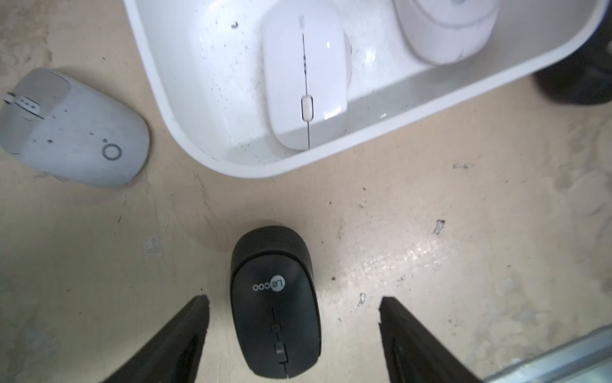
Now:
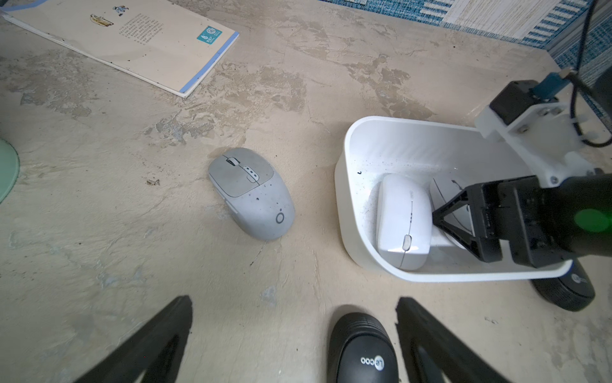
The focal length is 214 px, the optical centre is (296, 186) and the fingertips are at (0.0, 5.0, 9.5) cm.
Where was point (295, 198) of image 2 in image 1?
[150, 110]
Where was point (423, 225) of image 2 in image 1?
[331, 66]
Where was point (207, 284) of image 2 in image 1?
[77, 261]
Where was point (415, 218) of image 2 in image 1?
[313, 62]
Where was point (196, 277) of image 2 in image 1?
[61, 258]
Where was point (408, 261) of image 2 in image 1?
[319, 135]
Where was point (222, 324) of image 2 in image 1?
[109, 294]
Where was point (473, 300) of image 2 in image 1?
[435, 148]
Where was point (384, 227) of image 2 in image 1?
[271, 99]
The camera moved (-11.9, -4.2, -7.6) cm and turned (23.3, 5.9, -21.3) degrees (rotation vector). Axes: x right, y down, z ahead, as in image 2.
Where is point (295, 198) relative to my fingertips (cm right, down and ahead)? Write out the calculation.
Match in image 1: (150, 110)
Lens distortion: small
Without the rotation = (150, 110) rotated by (-23.3, -5.9, 21.3) degrees = (155, 147)
Parallax in x = 155 - 295 = -140 px
Pixels from centre = 155 - 296 = -141 px
Depth = (focal length · move right - pixels from centre · move ahead) / parallax = (214 · (-11.9) - (-141) · (-7.6)) / (-140) = (-2546.6 - 1071.6) / (-140) = -3618.2 / (-140) = 25.8 cm
Right of the camera = (x - centre x) · depth / focal length = (295 - 296) · 25.8 / 214 = -0.1 cm
Down from the camera = (y - centre y) · depth / focal length = (198 - 186) · 25.8 / 214 = 1.4 cm
From the fingertips = (right, down, depth) - fingertips = (-0.1, 1.4, 25.8) - (0.0, 5.0, 9.5) = (-0.1, -3.6, 16.3) cm
Would the fingertips close on that exact spot? no
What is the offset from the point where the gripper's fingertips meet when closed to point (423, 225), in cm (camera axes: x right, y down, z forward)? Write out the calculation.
Match in image 1: (331, 66)
Lens distortion: small
Without the rotation = (331, 66) rotated by (-23.3, -5.9, 21.3) degrees = (327, 177)
Parallax in x = 327 - 423 = -96 px
Pixels from centre = 327 - 296 = 31 px
Depth = (focal length · move right - pixels from centre · move ahead) / parallax = (214 · (-11.9) - 31 · (-7.6)) / (-96) = (-2546.6 - (-235.6)) / (-96) = -2311 / (-96) = 24.1 cm
Right of the camera ≈ 14.3 cm
Down from the camera ≈ 4.1 cm
From the fingertips = (right, down, depth) - fingertips = (14.3, 4.1, 24.1) - (0.0, 5.0, 9.5) = (14.3, -0.9, 14.6) cm
Would the fingertips close on that exact spot? no
